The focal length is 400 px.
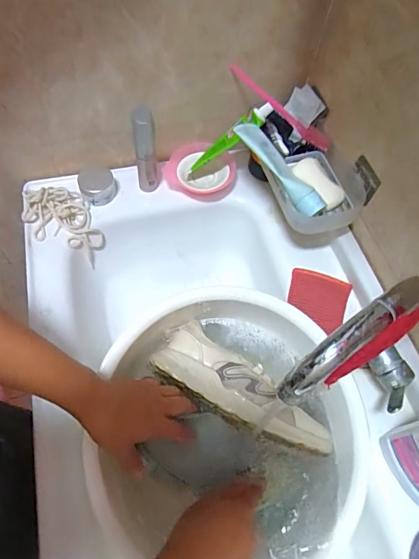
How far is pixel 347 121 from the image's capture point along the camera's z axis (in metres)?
0.588

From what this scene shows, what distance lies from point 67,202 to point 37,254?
0.098 m

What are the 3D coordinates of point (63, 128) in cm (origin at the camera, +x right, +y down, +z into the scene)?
(-22.8, -23.7, 60.1)

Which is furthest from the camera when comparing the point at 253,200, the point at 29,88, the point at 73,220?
the point at 253,200

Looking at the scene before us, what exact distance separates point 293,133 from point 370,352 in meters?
0.401

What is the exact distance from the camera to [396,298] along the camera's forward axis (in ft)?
1.170

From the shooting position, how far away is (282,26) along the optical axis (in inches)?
20.94

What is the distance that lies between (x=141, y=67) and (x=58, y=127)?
0.164m

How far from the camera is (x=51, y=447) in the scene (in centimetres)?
47.5

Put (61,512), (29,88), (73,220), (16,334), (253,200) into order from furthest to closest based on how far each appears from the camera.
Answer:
(253,200) > (73,220) > (29,88) > (61,512) > (16,334)

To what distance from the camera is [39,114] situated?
565 mm

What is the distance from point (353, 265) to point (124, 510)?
46.5 centimetres

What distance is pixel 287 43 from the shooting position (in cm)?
56.7

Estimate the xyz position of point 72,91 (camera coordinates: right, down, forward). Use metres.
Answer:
(-0.196, -0.269, 0.544)

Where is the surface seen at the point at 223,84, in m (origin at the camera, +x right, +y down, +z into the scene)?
(0.020, -0.305, 0.603)

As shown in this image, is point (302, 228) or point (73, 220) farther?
point (73, 220)

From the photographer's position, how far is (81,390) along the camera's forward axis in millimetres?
406

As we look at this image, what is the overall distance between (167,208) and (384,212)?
34.0 centimetres

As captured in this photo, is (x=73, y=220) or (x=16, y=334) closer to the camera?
(x=16, y=334)

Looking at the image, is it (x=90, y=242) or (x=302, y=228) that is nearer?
(x=302, y=228)

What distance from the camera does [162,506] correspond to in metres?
0.484

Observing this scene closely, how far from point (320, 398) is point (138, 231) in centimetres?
38.8

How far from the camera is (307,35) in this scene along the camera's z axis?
0.560 metres
